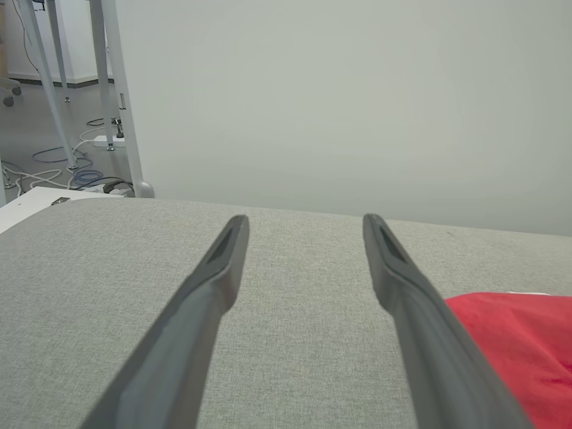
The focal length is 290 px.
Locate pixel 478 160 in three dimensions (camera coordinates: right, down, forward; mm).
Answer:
(419, -117, 611)

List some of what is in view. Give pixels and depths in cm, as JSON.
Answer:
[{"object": "plain pale partition wall", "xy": [390, 107], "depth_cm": 57.0}]

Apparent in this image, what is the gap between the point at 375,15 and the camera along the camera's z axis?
0.487m

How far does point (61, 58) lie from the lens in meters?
2.167

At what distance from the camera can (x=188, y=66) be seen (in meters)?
0.568

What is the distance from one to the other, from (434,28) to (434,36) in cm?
1.3

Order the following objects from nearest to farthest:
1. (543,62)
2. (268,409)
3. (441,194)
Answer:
(268,409) → (543,62) → (441,194)

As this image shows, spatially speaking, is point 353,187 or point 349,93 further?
point 353,187

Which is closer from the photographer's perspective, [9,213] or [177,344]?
[177,344]

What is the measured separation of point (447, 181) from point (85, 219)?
69.2 cm

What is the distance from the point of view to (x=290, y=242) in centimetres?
38.0

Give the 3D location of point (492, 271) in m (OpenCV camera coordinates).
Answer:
(0.266, 0.074, 0.364)

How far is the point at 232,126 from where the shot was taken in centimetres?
62.7

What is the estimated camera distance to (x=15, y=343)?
0.782 feet

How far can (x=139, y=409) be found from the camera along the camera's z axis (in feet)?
0.167

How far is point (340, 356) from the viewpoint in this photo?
249 millimetres

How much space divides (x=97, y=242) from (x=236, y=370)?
243 millimetres

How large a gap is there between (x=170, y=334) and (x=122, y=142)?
5.825 ft
